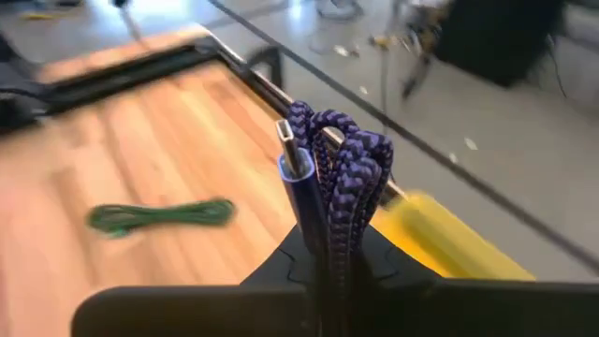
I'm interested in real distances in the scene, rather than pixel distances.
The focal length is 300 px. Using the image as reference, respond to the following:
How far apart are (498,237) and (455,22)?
1.49 m

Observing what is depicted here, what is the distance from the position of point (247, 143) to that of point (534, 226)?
1478 mm

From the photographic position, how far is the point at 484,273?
292mm

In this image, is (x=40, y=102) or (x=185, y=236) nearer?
(x=185, y=236)

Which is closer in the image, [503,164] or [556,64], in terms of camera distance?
[503,164]

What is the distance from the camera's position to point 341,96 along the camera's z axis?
6.421ft

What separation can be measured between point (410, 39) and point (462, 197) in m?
1.54

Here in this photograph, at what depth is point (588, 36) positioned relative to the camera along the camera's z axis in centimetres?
177.1

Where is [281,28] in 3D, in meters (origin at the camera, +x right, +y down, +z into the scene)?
(-0.135, -1.229, 2.614)

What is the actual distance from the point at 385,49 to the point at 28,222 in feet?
8.15

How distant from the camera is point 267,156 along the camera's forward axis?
436mm

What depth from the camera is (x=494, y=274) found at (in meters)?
0.28

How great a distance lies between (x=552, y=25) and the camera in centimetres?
171.4

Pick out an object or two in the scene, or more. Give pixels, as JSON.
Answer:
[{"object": "coiled purple-and-black braided USB cable", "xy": [342, 183]}]

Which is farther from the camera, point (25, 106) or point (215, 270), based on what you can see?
point (25, 106)

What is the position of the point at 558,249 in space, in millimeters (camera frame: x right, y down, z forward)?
(1115, 334, 1283)

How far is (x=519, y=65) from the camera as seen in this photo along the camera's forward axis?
1.92 meters

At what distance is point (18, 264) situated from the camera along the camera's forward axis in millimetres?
325
